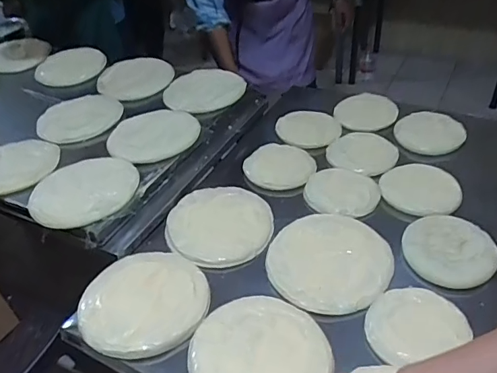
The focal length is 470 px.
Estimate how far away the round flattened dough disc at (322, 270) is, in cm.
80.6
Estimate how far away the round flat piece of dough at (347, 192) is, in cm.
93.6
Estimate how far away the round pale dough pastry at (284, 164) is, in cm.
102.1
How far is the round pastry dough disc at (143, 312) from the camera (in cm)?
75.7
